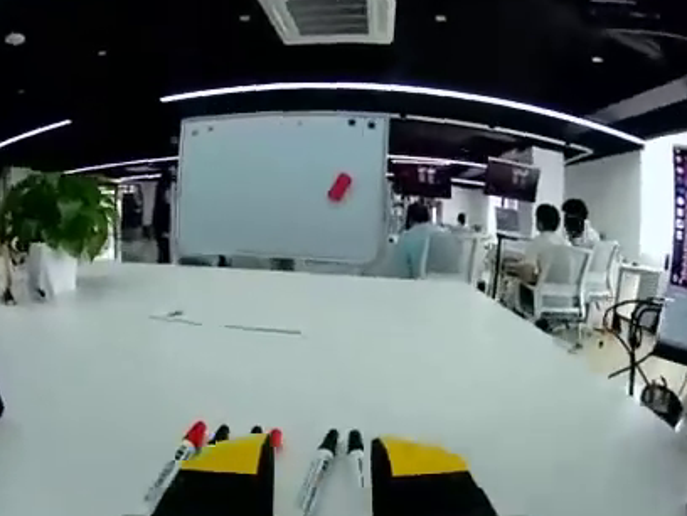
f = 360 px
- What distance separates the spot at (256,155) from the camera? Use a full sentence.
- Looking through the camera, the spot at (256,155) is about 4.6 ft away.
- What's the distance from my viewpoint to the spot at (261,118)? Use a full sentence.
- The spot at (261,118) lies at roughly 4.5 ft from the camera.
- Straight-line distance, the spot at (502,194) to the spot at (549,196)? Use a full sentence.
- Taking depth into account, the spot at (502,194) and the spot at (549,196) are 11.2 ft apart.
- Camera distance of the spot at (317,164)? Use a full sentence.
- Relative to the camera, the spot at (317,164) sits at a depth of 4.6 ft.
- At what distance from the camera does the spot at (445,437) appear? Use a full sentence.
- In this image, the depth of the spot at (445,437) is roughly 0.9 ft.
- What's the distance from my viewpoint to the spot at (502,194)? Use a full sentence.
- The spot at (502,194) lies at roughly 10.3 ft from the camera.
